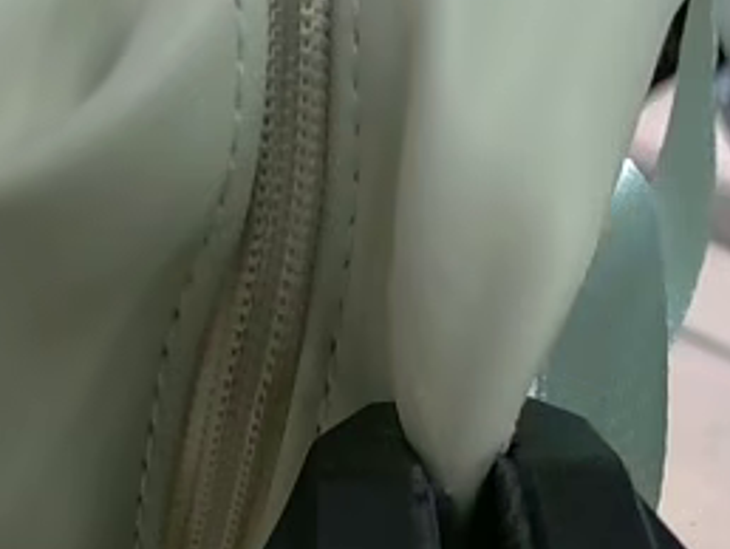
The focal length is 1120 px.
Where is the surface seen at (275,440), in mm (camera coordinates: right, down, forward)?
(-8, 15, 98)

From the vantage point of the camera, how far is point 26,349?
3.73 inches

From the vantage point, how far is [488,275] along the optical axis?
0.081 m

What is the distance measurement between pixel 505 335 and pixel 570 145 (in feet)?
0.054

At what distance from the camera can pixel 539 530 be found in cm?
6.8

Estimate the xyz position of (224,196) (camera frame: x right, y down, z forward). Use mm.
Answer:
(-11, -6, 94)

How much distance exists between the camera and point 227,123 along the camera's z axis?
92 millimetres

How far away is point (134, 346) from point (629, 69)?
0.048 metres

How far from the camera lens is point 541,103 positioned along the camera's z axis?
88 millimetres

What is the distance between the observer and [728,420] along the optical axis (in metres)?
0.338

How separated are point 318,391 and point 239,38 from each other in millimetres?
30

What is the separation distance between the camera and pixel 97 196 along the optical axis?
9.1 centimetres

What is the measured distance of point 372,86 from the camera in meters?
0.092

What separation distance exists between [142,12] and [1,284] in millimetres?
26

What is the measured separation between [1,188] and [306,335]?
0.028 metres

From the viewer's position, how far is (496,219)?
0.082 metres

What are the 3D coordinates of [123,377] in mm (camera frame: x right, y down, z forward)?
(-21, 9, 98)
